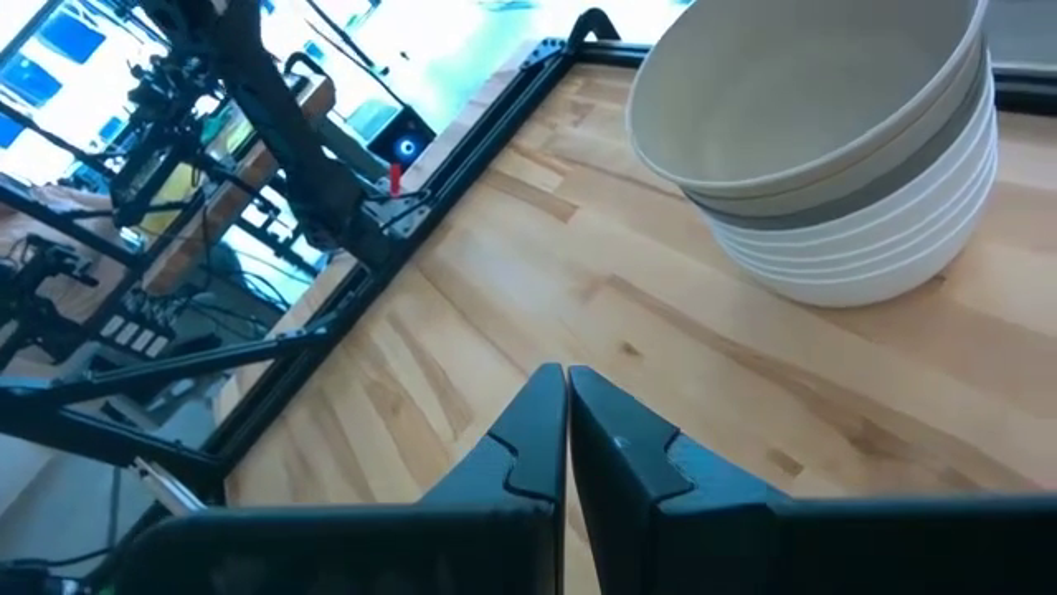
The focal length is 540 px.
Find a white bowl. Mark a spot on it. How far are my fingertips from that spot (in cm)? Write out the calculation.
Where the fingertips would meet: at (578, 387), depth ~ 10.9 cm
White bowl: at (783, 85), depth ~ 35.6 cm
Forward = object depth - fingertip depth = 35.6 - 10.9 = 24.7 cm
Right of the fingertips ~ 16.0 cm
Down from the fingertips ~ -15.8 cm
Distance = sqrt(forward**2 + right**2 + down**2) = sqrt(24.7**2 + 16.0**2 + (-15.8)**2) = 33.4 cm
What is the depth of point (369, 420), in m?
0.585
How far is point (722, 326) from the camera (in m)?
0.400
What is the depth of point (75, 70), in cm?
291.2
